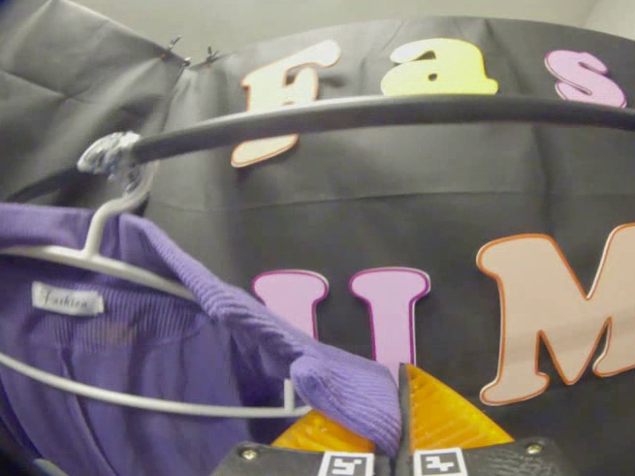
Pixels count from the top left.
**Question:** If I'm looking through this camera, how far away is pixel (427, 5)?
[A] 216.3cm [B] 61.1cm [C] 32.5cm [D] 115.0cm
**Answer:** B

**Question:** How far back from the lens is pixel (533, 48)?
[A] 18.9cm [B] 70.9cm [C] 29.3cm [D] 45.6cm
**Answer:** D

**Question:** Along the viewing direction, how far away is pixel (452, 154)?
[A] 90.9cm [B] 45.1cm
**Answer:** B

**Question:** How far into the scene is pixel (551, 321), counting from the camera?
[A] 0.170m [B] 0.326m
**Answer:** B

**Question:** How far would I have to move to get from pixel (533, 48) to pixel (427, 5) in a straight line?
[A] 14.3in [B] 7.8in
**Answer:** A

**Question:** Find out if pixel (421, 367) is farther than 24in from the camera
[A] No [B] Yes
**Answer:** A

